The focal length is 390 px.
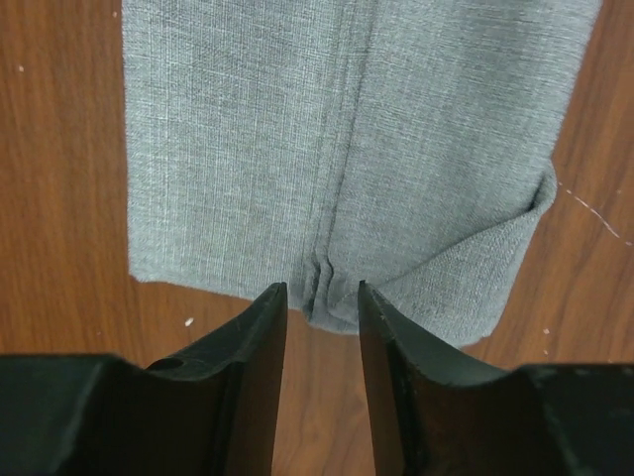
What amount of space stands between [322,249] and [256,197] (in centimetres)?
3.6

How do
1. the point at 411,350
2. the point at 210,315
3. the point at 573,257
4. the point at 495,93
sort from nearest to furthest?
the point at 411,350, the point at 495,93, the point at 573,257, the point at 210,315

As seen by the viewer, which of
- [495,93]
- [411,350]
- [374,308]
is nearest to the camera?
[411,350]

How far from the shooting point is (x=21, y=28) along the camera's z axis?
0.15 m

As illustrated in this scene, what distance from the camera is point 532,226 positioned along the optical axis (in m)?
0.15

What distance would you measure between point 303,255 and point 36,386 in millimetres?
141

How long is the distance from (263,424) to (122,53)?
150mm

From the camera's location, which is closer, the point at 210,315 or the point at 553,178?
the point at 553,178

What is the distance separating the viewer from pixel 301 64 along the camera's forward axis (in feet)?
0.48

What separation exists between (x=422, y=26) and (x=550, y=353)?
0.522 feet

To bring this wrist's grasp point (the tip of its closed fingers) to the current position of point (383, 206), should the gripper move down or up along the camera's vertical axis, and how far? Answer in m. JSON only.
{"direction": "up", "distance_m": 0.034}

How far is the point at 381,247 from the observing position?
17.1 cm

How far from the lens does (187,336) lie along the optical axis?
7.84 inches

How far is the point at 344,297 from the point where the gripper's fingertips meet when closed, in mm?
29

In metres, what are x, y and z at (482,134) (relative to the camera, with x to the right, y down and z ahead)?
(0.061, -0.043, 0.150)

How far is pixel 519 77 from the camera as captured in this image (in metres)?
0.14

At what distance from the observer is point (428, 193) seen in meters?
0.16

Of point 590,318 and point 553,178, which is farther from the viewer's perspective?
point 590,318

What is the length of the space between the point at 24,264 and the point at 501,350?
0.24 m

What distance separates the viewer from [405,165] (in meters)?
0.16

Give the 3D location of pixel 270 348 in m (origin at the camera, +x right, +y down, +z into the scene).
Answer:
(-0.014, 0.028, 0.104)

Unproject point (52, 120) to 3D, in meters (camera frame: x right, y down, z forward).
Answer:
(-0.117, -0.053, 0.165)

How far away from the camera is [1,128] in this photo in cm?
16.8

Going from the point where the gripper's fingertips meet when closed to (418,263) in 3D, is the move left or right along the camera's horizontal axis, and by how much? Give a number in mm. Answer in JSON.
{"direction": "right", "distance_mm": 42}

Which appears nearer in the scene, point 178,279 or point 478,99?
point 478,99

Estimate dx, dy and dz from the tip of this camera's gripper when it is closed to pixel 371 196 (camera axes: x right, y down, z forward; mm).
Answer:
(21, -38, 14)

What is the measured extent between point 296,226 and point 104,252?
0.10m
